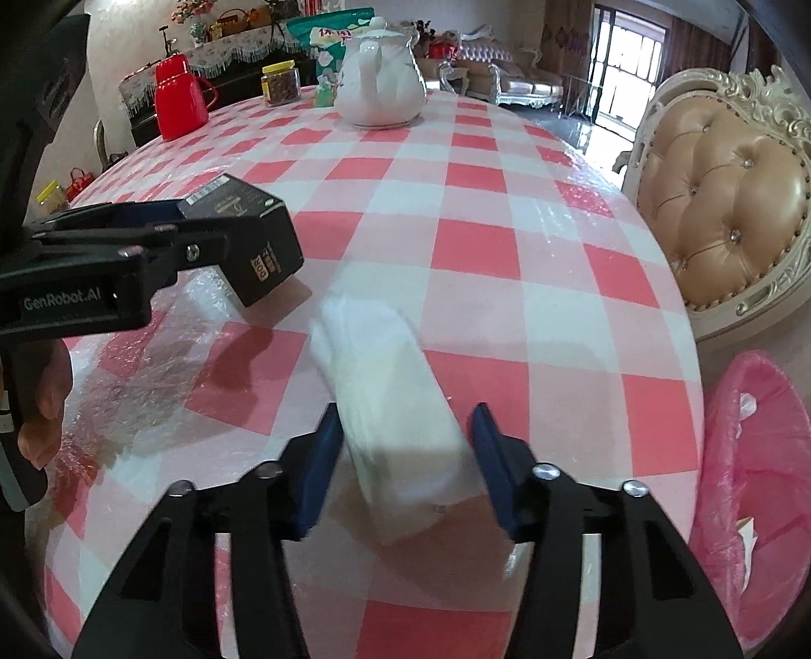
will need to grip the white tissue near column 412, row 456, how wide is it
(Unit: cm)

3.8 cm

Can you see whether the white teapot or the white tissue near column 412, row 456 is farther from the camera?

the white teapot

